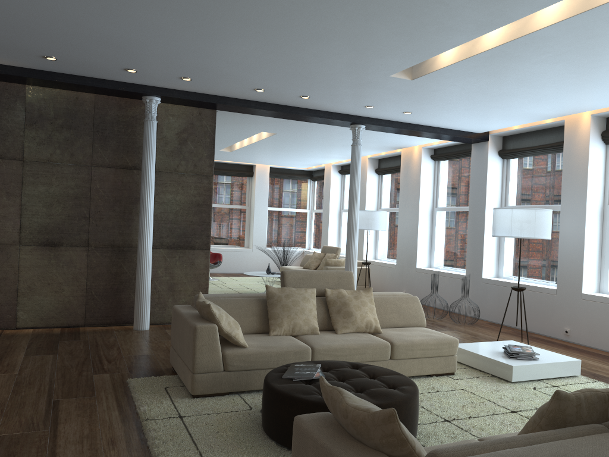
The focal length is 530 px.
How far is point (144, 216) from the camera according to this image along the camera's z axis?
653cm

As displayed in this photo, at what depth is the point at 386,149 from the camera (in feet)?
34.7

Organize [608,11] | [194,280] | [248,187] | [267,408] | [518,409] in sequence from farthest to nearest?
[248,187], [194,280], [518,409], [608,11], [267,408]

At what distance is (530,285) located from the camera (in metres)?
7.64

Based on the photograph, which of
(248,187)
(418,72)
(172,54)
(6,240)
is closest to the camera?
(172,54)

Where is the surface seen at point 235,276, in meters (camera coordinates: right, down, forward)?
(-1.78, 1.23, 13.58)

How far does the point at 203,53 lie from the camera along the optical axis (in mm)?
5059

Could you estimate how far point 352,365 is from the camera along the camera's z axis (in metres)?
3.99

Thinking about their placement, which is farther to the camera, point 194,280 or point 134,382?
point 194,280

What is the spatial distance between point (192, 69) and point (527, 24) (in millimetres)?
3306

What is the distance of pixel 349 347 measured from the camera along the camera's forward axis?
15.0 ft

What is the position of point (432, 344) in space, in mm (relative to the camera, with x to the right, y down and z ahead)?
(1199, 1082, 4933)

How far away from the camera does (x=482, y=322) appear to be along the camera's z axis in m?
8.29

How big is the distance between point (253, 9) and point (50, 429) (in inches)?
128

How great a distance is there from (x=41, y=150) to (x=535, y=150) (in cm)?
682

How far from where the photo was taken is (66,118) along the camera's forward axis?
642 cm

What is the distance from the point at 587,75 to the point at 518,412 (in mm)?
3335

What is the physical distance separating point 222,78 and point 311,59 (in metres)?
1.27

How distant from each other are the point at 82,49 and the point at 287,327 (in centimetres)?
332

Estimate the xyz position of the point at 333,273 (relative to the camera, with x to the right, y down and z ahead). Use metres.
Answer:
(0.29, 0.45, 5.34)

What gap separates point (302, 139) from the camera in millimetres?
9883

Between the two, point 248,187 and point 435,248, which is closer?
point 435,248

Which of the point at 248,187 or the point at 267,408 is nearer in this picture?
the point at 267,408
